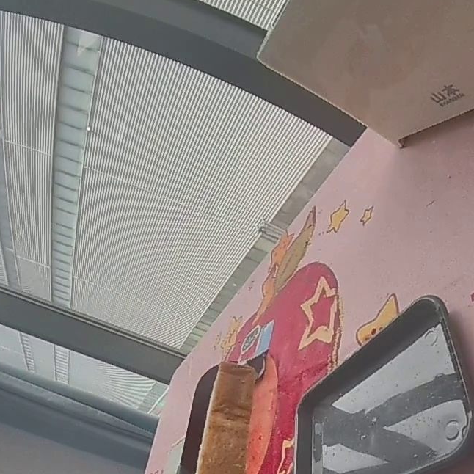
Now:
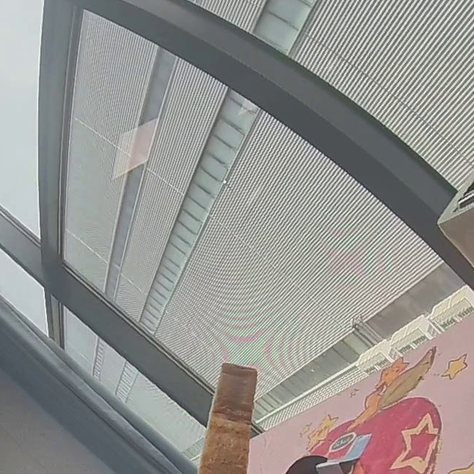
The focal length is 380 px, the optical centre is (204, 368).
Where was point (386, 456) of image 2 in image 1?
[292, 337]
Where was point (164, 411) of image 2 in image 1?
[98, 373]
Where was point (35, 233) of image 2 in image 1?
out of view
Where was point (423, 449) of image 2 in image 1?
[325, 316]
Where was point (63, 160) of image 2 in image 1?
out of view
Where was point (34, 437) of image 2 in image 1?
out of view
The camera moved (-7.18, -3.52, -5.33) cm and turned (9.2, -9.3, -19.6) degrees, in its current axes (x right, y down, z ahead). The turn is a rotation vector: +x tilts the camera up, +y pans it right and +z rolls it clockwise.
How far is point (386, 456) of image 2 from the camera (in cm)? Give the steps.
Match in image 1: (292, 337)
Lens distortion: too large to triangulate
Depth by eye ≈ 44.6 cm
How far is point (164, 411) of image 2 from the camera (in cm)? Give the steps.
Match in image 1: (98, 373)
Lens distortion: small
Corrected for the turn = (98, 373) rotated by (-9.2, 9.3, 19.6) degrees = (155, 408)
Disparity in x = 155 - 164 = -9 px, too small to triangulate
Depth by eye ≈ 270.8 cm
